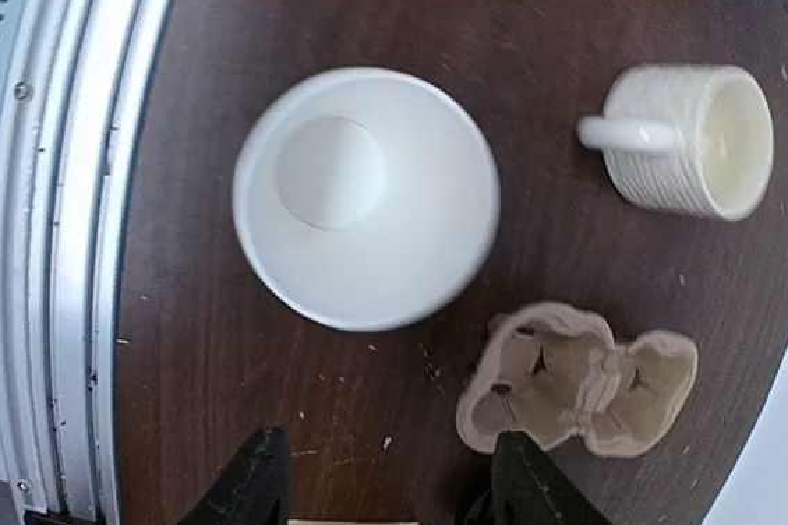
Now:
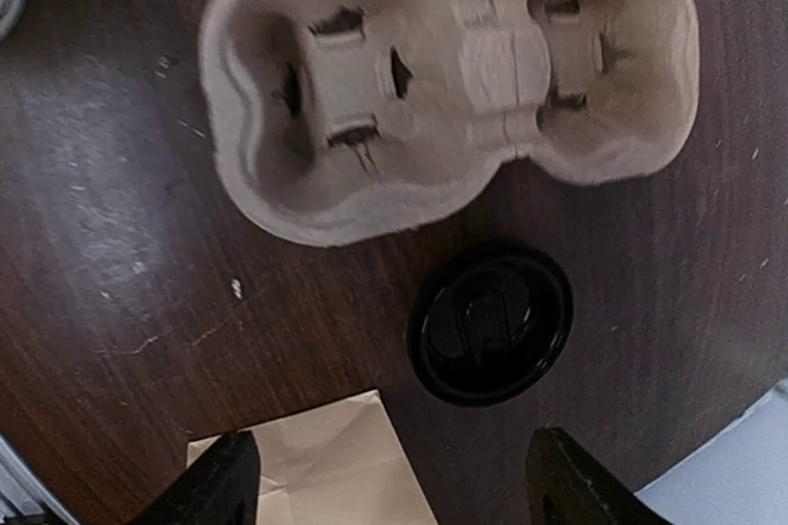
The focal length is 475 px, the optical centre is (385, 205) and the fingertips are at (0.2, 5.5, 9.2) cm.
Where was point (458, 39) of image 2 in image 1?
[585, 371]
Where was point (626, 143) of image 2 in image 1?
[626, 438]
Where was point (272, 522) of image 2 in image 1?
out of view
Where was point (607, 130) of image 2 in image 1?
[619, 428]
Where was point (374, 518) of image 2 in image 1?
out of view
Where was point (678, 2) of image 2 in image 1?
[689, 372]
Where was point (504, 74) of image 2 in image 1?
[596, 395]
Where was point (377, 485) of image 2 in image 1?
out of view
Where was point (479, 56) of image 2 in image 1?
[590, 383]
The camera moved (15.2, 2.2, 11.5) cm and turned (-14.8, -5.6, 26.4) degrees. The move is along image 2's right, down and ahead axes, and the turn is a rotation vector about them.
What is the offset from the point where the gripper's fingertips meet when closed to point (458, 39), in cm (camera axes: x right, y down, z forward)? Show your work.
In image 1: (585, 371)
Lens distortion: too large to triangulate
Depth by eye ≈ 16.1 cm
Right of the camera ≈ 2.6 cm
Down from the camera ≈ -5.9 cm
From the fingertips = (right, down, depth) - fingertips = (2.6, -5.9, 16.1) - (0.2, 5.5, 9.2) = (2.4, -11.4, 6.9) cm
Would the fingertips close on that exact spot? no
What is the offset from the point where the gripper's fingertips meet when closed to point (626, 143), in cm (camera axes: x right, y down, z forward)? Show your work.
In image 1: (626, 438)
Lens distortion: too large to triangulate
Depth by eye ≈ 18.8 cm
Right of the camera ≈ 10.6 cm
Down from the camera ≈ -2.7 cm
From the fingertips = (right, down, depth) - fingertips = (10.6, -2.7, 18.8) - (0.2, 5.5, 9.2) = (10.4, -8.2, 9.6) cm
Would the fingertips close on that exact spot? no
